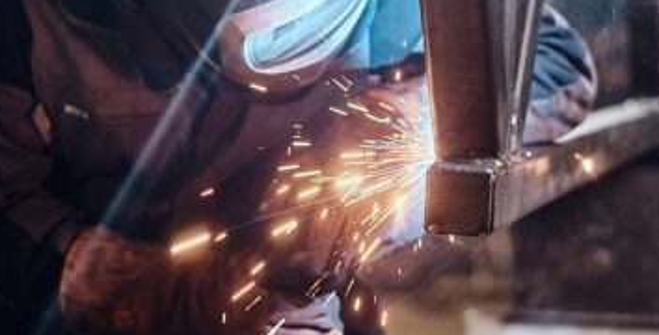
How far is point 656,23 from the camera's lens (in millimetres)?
2230

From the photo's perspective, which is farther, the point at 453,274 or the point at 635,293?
the point at 453,274

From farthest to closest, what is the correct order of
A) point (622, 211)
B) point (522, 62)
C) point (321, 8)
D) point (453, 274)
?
1. point (453, 274)
2. point (622, 211)
3. point (321, 8)
4. point (522, 62)

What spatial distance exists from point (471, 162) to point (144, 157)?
0.64m

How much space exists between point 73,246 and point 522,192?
60 cm

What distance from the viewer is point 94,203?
5.51ft

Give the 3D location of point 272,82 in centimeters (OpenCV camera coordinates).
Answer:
(-7, -11, 154)

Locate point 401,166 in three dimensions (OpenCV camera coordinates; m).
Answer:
(0.08, 0.00, 1.42)

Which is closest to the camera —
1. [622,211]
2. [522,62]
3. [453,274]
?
[522,62]

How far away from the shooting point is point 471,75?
1094 millimetres

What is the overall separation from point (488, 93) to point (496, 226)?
4.8 inches

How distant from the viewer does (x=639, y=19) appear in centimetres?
222

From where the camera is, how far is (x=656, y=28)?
2.23m

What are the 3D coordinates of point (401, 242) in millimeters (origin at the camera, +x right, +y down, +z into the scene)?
(82, 86, 1417)

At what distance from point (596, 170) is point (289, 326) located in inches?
18.0

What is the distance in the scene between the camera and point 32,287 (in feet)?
5.36

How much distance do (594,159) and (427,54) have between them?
585 millimetres

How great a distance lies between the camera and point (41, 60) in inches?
63.3

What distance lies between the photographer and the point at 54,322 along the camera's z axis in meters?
1.65

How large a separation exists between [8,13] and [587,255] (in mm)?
1288

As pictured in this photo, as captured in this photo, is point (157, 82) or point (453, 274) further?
point (453, 274)

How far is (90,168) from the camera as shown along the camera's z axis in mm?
1680

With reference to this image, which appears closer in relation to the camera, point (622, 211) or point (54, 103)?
point (54, 103)
